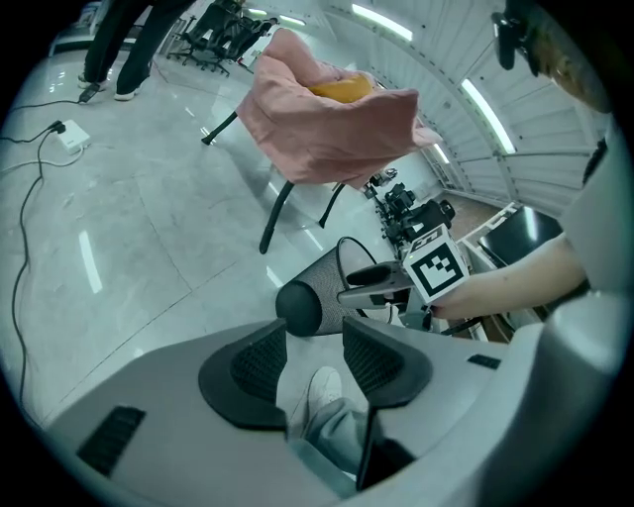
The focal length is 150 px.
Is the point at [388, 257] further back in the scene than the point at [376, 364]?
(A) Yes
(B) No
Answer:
(A) Yes
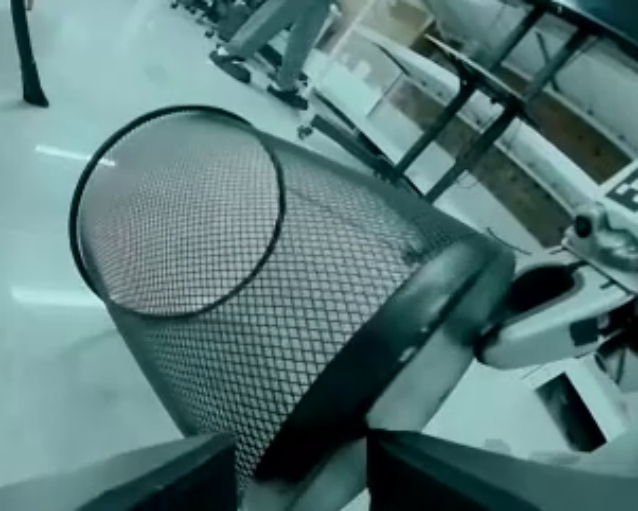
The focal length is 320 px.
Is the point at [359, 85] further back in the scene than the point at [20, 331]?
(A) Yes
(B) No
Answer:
(A) Yes
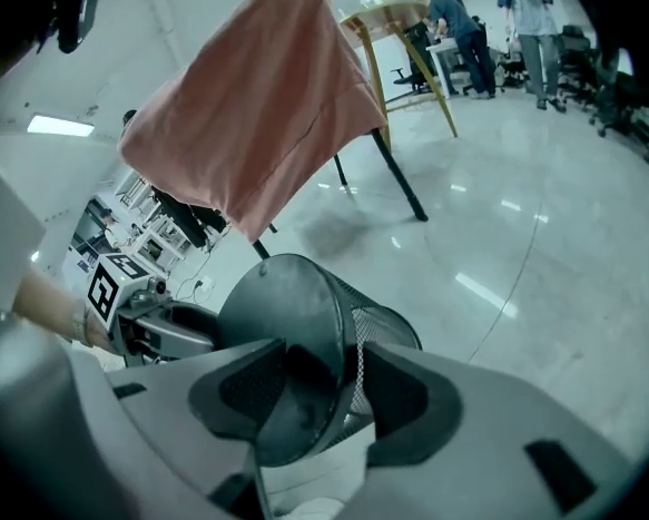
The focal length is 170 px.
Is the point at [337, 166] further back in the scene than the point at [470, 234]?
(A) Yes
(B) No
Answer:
(A) Yes
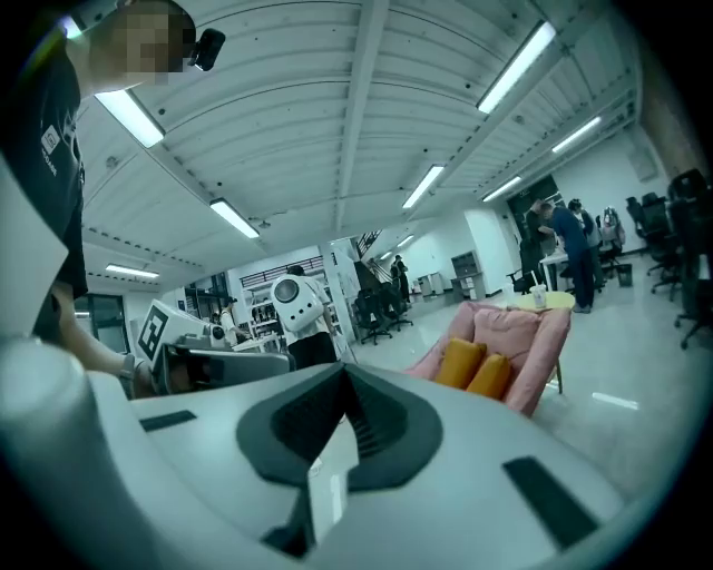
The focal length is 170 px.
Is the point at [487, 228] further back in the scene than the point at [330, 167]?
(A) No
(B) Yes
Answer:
(B) Yes
